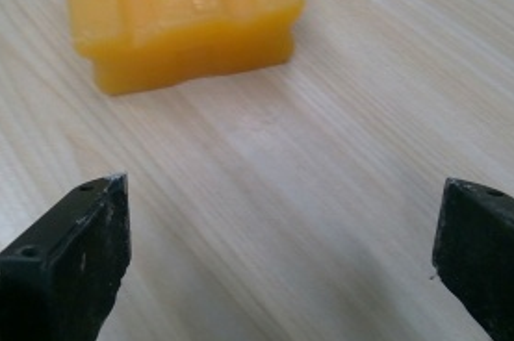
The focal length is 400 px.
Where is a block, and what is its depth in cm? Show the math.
Pixel: (180, 8)
Opposite edges: (69, 19), (295, 19)
Apparent span = 295 - 69 = 226 px
Actual span ~ 7.0 cm
Distance from the camera = focal length * actual span / apparent span = 400 * 7.0 / 226 = 12.4 cm
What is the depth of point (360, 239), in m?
0.12
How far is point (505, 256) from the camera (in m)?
0.07
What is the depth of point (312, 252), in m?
0.12
